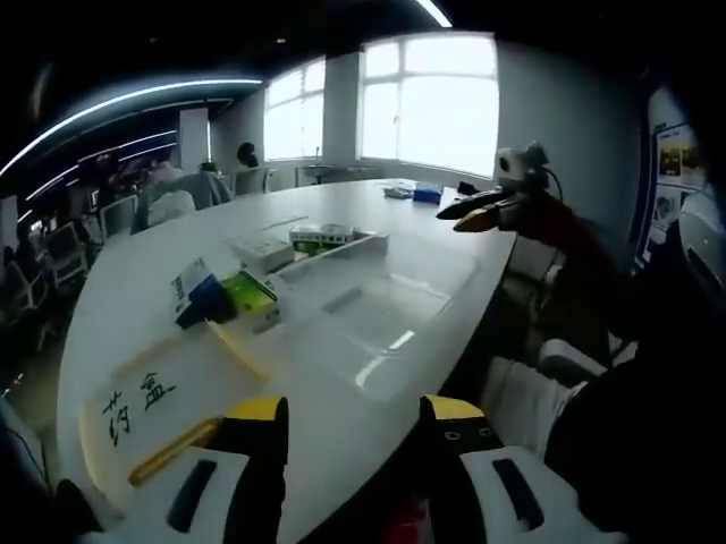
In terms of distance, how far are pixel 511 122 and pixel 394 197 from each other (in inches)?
58.17

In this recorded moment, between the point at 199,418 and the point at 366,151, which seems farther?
the point at 366,151

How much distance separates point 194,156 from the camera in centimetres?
349.9

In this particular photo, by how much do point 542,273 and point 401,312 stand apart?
87.13 inches

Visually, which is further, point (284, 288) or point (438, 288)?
point (438, 288)

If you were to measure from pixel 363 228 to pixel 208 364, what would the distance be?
51.7cm

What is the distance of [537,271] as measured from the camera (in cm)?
180.1

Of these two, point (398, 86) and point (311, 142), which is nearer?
point (398, 86)

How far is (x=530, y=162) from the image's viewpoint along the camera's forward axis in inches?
9.30

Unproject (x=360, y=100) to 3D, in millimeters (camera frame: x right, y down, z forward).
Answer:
(-4, -2090, 2068)

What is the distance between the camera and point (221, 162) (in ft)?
13.550

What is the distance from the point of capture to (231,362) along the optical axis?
217 millimetres

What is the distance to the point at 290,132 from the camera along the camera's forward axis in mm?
2860

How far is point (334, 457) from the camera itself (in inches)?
5.93

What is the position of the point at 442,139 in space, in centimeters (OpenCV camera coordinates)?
(77.2, -138.6, 183.8)

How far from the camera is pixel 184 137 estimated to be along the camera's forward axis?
307.0 centimetres

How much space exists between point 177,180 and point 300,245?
4.050ft

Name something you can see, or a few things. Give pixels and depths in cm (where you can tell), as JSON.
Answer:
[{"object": "green medicine box", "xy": [246, 296], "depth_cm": 28.8}, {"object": "blue-and-white medicine box", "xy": [195, 294], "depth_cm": 25.8}, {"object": "white box", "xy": [262, 253], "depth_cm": 33.9}, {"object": "green-and-white box", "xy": [324, 237], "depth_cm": 43.7}, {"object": "white tabletop", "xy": [137, 272]}, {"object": "clear plastic tray", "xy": [379, 323]}]
